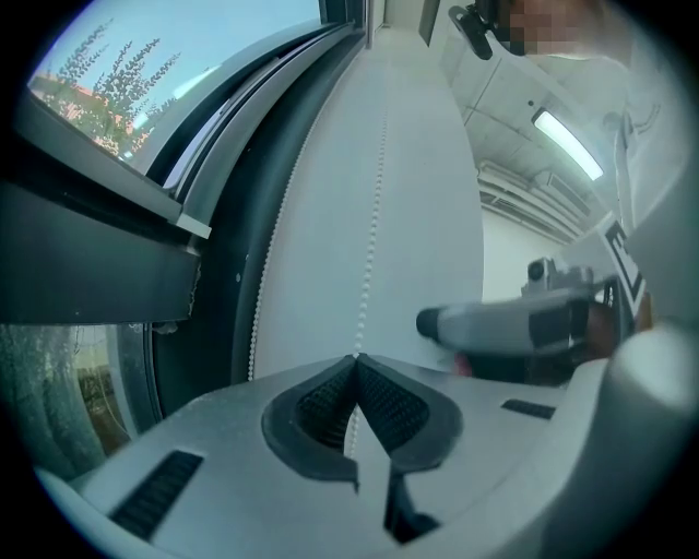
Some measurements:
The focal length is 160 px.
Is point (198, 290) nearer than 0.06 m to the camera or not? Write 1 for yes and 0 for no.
0
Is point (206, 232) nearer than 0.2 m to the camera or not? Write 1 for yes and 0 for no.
1
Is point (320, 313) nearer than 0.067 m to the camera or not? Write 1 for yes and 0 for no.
0
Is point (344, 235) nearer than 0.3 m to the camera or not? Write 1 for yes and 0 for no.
1
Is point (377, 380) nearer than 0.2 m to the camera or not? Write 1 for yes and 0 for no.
1
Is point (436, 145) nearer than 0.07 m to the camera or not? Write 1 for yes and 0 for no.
0
